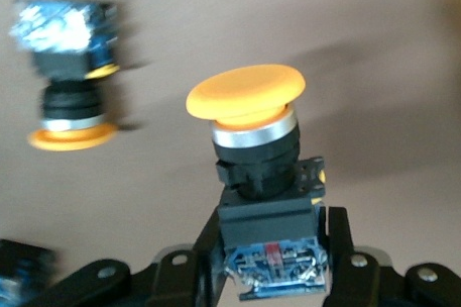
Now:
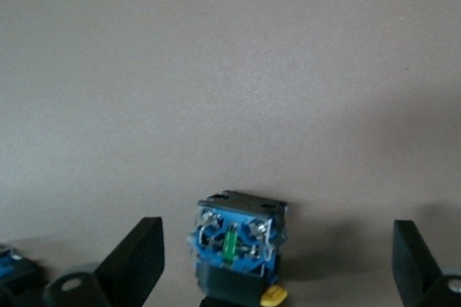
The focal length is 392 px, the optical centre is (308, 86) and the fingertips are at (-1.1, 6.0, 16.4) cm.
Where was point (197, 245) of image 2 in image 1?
[20, 39]
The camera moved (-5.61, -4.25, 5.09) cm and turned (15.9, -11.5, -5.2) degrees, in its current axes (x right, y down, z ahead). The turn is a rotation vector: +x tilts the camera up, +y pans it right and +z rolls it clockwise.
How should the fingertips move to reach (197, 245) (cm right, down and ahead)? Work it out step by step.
In image 1: (20, 39)
Lens distortion: small
Corrected for the turn = (20, 39) rotated by (-15.9, 11.5, 5.2) degrees = (127, 128)
Disparity in y = 128 - 245 = -117 px
Pixels from centre = 128 - 86 = 42 px
Depth = (focal length * move down - pixels from centre * move ahead) / disparity = (392 * (-4.25) - 42 * 5.09) / (-117) = (-1666 - 213.78) / (-117) = -1879.78 / (-117) = 16.1 cm
Right of the camera = (x - centre x) * depth / focal length = (197 - 308) * 16.1 / 392 = -4.6 cm
Down from the camera = (y - centre y) * depth / focal length = (245 - 86) * 16.1 / 392 = 6.5 cm
Offset = (right, down, depth) - fingertips = (-4.6, 6.5, 16.1) - (-1.1, 6.0, 16.4) = (-3.5, 0.5, -0.3) cm
Between the fingers? maybe
